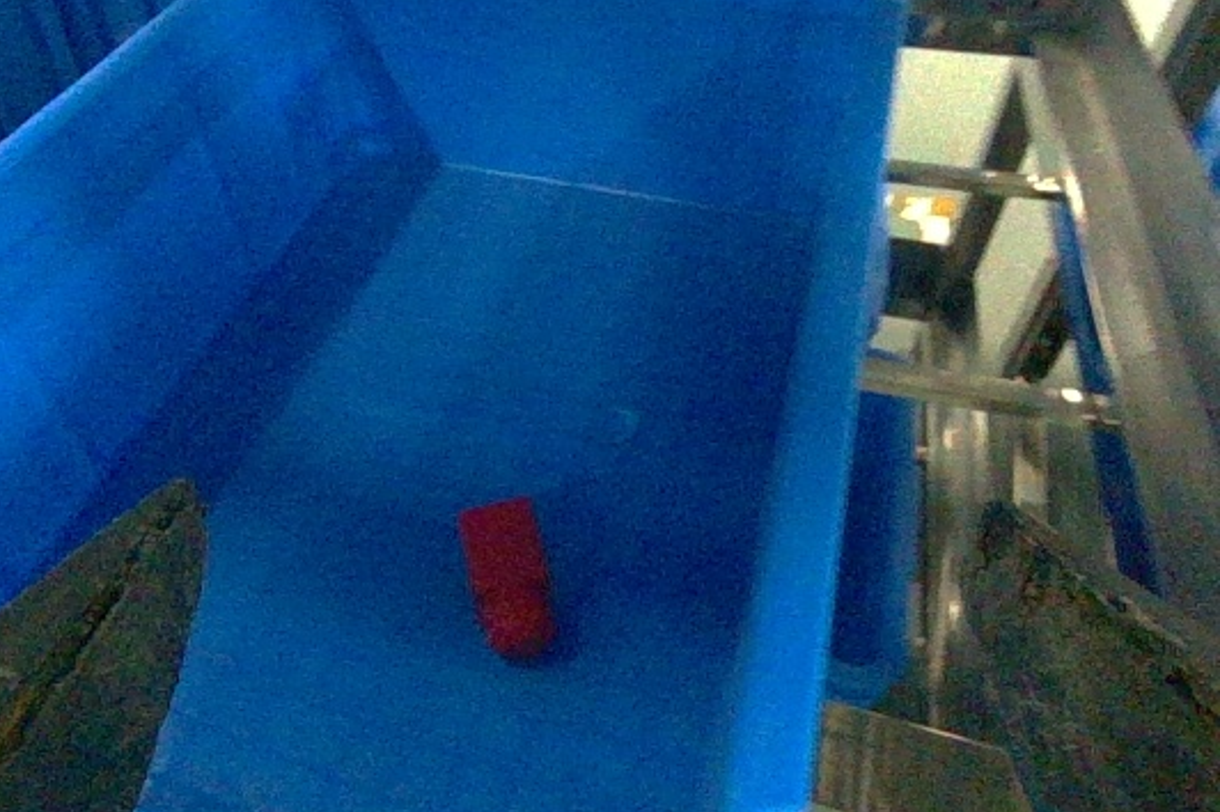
Before the grasp: does the red block fit within a 1.4 cm grip aperture? No.
I need the length of the red block. 6.2 cm.
The blue box to the red block, how far? 22.1 cm.
